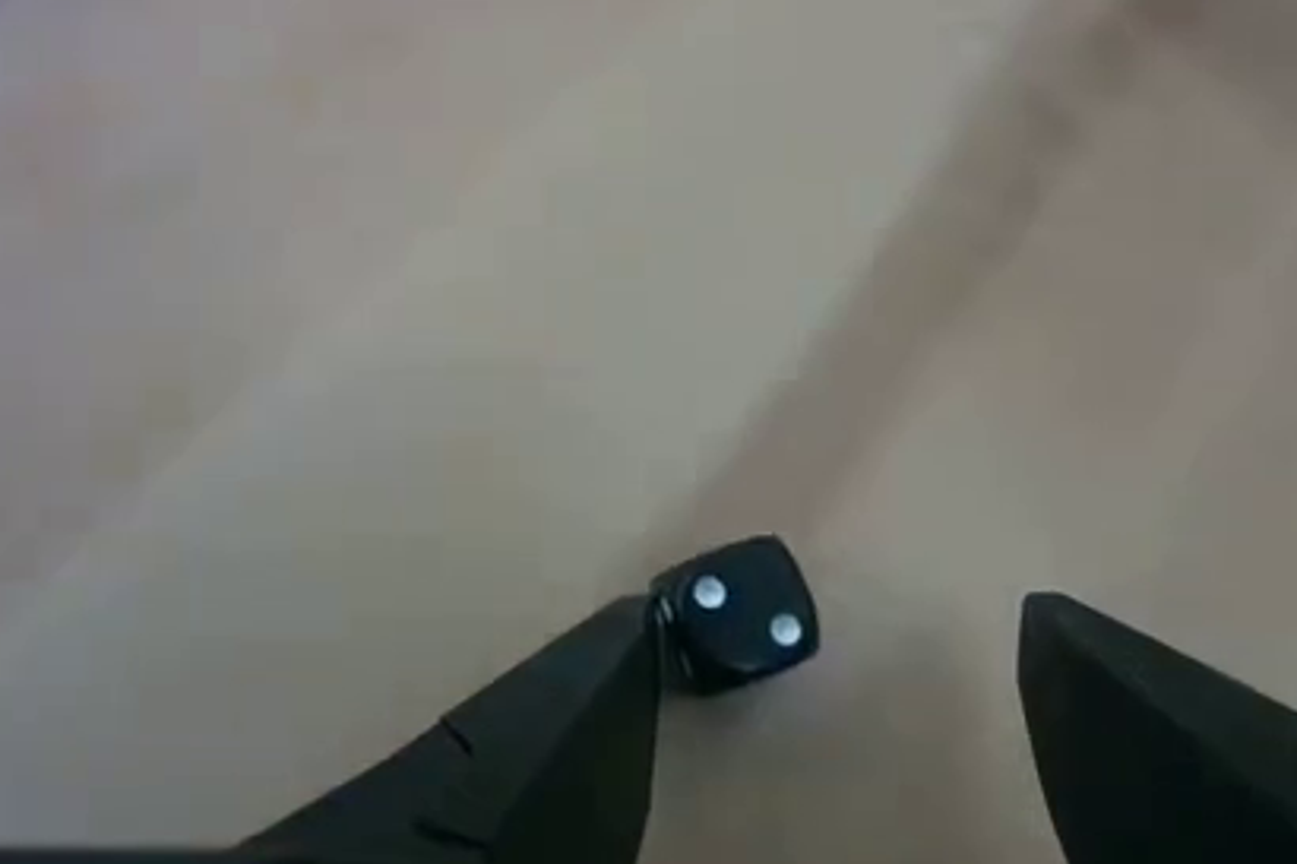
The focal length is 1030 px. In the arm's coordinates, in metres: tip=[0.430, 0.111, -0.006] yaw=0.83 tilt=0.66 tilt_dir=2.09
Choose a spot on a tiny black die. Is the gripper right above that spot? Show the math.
Tiny black die: at (738, 618)
Where the gripper would land: (829, 638)
Gap right in the picture ≈ -0.013 m
Gap up in the picture ≈ 0.001 m
Picture right, in the arm's axes = (cos(yaw), sin(yaw)) = (cos(0.83), sin(0.83)) = (0.675, 0.738)
Picture up, in the arm's axes = (-sin(yaw), cos(yaw)) = (-0.738, 0.675)
Move = gap right × picture right + gap up × picture up = -0.013 × (0.675, 0.738) + 0.001 × (-0.738, 0.675) = (-0.010, -0.009) m
New position = tip + move = (0.430, 0.111) + (-0.010, -0.009) = (0.420, 0.102) m
Length of the move = √((-0.010)² + (-0.009)²) = 0.013 m
Lined up (within 0.02 m)? 0.013 < 0.02, so yes
